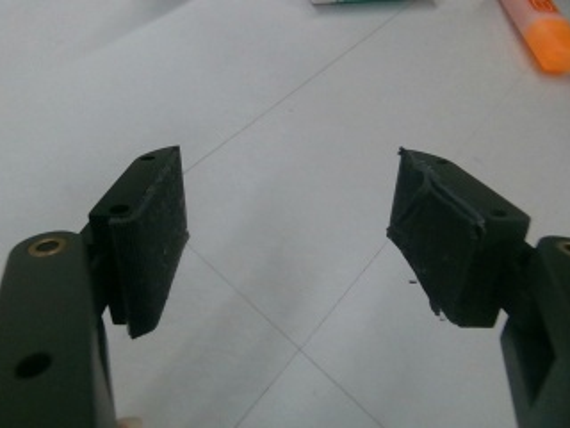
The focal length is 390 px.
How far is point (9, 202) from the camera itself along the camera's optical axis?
0.16 m

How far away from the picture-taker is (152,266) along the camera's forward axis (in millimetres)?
85

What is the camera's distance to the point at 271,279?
0.17m

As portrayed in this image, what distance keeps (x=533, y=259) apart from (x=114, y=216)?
83 millimetres

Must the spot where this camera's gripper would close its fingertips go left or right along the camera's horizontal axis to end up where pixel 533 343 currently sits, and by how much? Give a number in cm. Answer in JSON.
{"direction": "right", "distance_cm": 4.6}

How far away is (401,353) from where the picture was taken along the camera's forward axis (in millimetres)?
158

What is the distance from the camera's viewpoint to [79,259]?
7.1 cm

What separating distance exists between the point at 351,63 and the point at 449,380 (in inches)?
7.16

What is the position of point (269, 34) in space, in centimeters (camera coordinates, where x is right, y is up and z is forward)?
(-1.0, 11.3, 24.3)

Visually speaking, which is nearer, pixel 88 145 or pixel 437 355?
pixel 437 355

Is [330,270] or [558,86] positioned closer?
[330,270]

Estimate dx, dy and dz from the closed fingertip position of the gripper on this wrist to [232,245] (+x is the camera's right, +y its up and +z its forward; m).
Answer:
(-0.022, -0.018, 0.062)

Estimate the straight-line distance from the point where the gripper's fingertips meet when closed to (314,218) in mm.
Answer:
76

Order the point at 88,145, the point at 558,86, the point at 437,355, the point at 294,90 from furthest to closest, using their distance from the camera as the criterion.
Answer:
1. the point at 558,86
2. the point at 294,90
3. the point at 88,145
4. the point at 437,355

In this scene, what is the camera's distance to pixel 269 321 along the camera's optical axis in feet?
0.51

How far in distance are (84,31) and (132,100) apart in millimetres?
64

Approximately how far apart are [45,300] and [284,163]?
5.70 inches

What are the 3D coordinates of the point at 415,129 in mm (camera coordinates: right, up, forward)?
(73, 47, 221)

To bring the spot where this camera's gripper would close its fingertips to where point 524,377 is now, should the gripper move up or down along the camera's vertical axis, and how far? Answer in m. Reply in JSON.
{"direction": "down", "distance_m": 0.033}

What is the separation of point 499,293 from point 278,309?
0.09 m

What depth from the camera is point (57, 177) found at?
0.17 metres

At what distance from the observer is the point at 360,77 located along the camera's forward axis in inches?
9.28

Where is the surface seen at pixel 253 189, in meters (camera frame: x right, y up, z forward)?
(-0.015, 0.012, 0.185)

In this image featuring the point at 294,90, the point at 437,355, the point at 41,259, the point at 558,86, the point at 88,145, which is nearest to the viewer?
the point at 41,259

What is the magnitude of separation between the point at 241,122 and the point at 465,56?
16.3 centimetres

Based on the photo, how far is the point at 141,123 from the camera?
0.20 meters

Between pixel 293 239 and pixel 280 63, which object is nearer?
pixel 293 239
